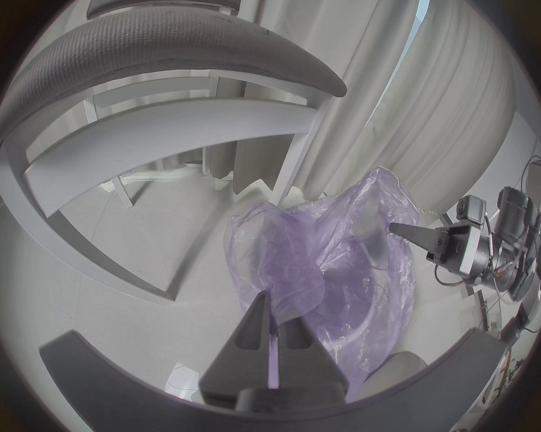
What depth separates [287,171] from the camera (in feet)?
0.908

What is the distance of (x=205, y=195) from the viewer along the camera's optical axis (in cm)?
52.1

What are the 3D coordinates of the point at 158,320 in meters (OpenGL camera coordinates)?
(-0.273, -0.254, -0.252)

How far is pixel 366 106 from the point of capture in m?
0.309

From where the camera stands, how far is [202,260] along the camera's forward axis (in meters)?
0.380

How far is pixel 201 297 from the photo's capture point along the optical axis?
1.055 ft

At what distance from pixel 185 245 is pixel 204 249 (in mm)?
61

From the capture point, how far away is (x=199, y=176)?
569 millimetres

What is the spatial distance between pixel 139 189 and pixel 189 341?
0.543m

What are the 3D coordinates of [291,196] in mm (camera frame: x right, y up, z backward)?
(97, 93, -665)

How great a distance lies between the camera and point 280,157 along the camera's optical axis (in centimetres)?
49.4

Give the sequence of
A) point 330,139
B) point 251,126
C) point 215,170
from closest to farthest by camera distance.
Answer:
1. point 251,126
2. point 330,139
3. point 215,170

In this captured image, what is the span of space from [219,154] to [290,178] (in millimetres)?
325

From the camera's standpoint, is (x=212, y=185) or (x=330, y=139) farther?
(x=212, y=185)

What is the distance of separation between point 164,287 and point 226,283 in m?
0.169

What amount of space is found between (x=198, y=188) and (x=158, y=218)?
187 mm

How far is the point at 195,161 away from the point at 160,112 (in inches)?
23.58

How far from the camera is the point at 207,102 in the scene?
3.18 inches

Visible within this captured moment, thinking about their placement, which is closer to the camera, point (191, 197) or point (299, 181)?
point (191, 197)

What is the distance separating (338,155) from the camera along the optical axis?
44.7cm

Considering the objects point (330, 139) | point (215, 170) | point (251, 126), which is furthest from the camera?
point (215, 170)

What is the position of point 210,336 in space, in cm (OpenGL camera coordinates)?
(-14.2, -28.5, -26.8)
